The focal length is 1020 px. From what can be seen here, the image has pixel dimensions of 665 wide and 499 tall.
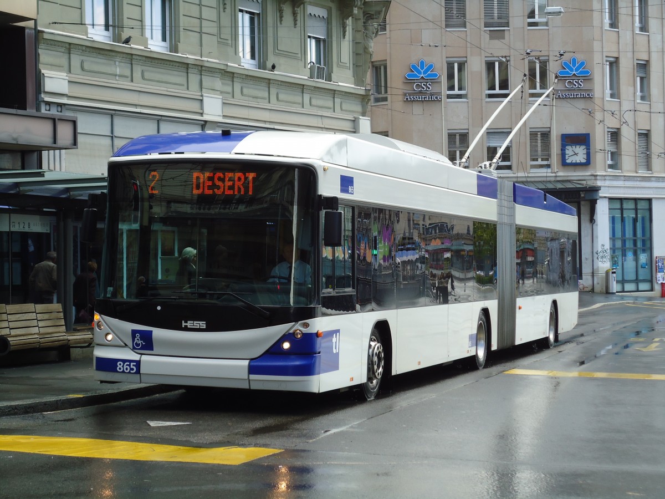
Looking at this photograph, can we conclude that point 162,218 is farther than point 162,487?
Yes

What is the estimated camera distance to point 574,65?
49.2m

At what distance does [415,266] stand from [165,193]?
12.8 feet

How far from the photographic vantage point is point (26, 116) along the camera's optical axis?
18172 mm

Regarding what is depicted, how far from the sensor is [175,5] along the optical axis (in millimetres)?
22766

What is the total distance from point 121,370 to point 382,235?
3.38 metres

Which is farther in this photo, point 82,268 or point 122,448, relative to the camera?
point 82,268

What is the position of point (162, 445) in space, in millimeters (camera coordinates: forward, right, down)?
(8375, -1395, 1609)

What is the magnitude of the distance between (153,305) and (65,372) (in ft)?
14.2

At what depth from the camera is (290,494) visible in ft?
21.1

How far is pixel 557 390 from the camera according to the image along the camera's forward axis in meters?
12.9

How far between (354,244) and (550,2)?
42163 mm

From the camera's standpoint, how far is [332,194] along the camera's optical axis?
10492 mm

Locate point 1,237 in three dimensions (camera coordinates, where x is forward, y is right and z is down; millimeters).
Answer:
(16922, -5495, -198)

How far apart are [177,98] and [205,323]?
1359 cm

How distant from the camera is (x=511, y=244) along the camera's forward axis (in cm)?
1794

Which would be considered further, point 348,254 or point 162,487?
point 348,254

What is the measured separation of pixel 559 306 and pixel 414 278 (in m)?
9.45

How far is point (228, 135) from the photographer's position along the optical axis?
1071cm

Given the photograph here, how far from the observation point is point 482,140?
48.9m

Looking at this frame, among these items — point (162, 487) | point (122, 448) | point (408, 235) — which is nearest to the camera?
point (162, 487)

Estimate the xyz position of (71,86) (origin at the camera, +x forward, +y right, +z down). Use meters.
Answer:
(20.42, -5.22, -3.26)

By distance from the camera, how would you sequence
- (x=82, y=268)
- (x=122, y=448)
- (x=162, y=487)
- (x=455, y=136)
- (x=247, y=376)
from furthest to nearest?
(x=455, y=136)
(x=82, y=268)
(x=247, y=376)
(x=122, y=448)
(x=162, y=487)
